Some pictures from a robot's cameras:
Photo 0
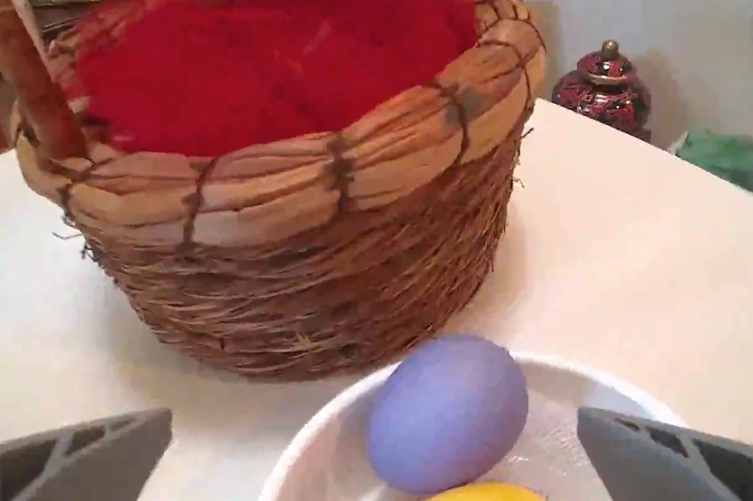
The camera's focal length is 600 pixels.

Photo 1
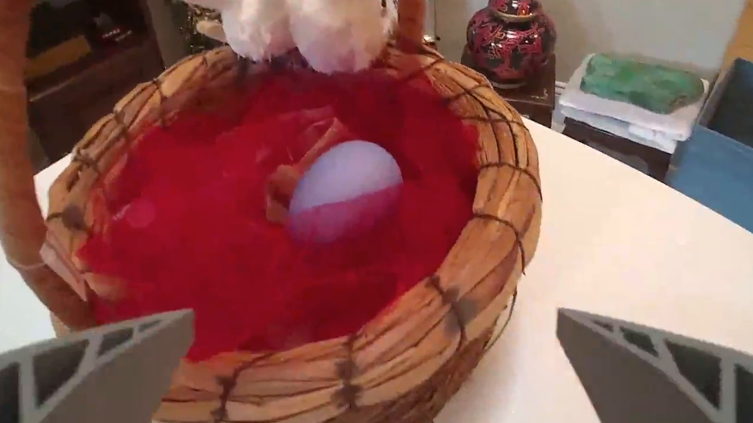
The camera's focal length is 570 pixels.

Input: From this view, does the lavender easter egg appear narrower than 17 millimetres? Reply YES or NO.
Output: NO.
